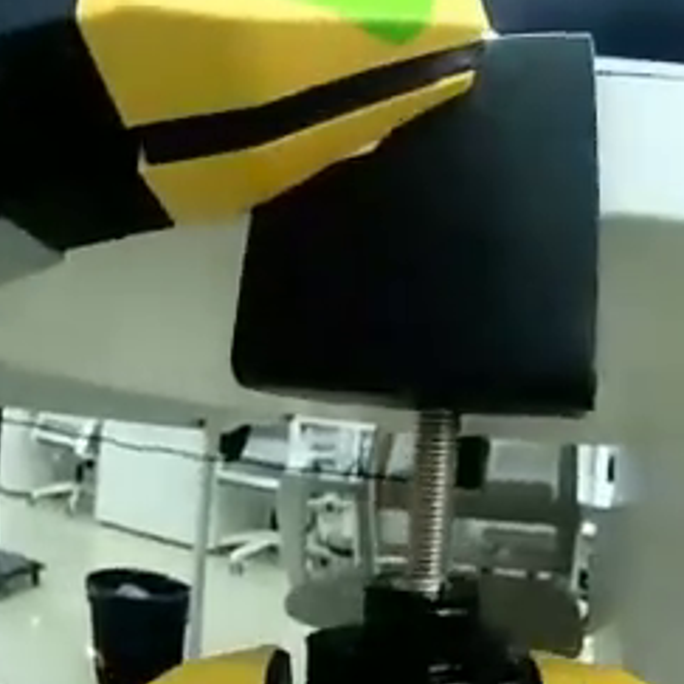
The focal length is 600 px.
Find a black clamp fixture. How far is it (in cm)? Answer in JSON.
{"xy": [420, 257], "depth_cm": 7.5}
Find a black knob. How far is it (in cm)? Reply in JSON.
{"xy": [432, 674], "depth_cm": 8.8}
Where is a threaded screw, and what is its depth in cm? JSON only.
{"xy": [437, 502], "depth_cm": 9.6}
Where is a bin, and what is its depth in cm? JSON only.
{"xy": [136, 620], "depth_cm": 112.7}
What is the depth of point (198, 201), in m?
0.074
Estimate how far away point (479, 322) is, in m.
0.072
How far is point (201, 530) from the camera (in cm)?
118.3
